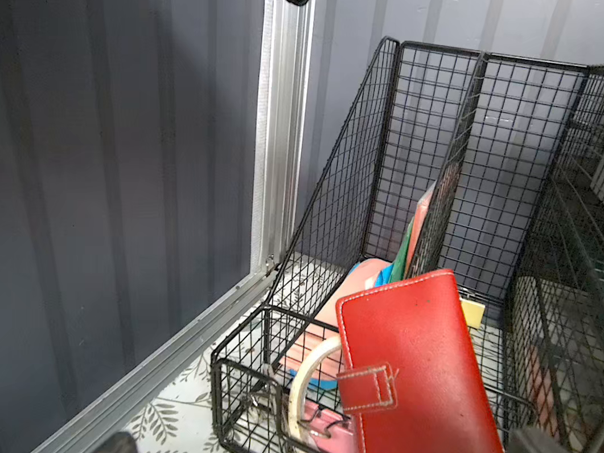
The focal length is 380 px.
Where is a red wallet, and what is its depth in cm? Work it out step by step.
Position in the image: (414, 399)
Edge pixels: (347, 413), (482, 381)
Size in pixels = √((482 - 347)² + (413 - 381)²) = 139 px
Actual size ≈ 7.3 cm
Distance = focal length × actual size / size in pixels = 380 × 7.3 / 139 = 20.0 cm
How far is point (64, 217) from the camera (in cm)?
26.5
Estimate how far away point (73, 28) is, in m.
0.24
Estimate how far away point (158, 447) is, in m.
0.25
